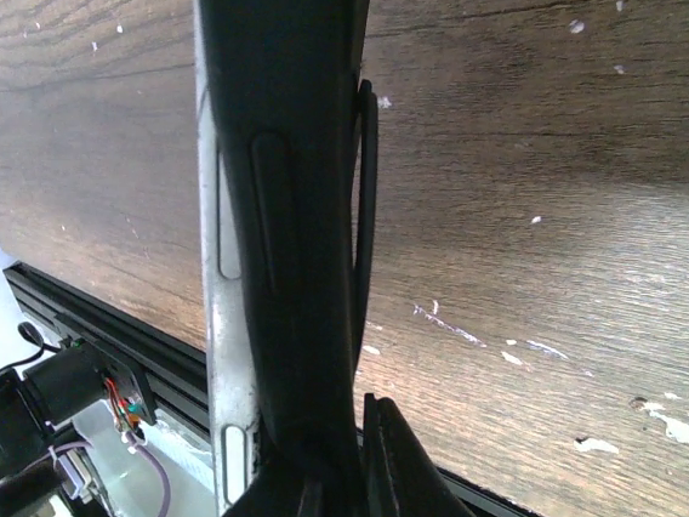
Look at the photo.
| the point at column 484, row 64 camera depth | 5 in |
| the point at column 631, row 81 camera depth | 4 in |
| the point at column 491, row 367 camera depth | 7 in |
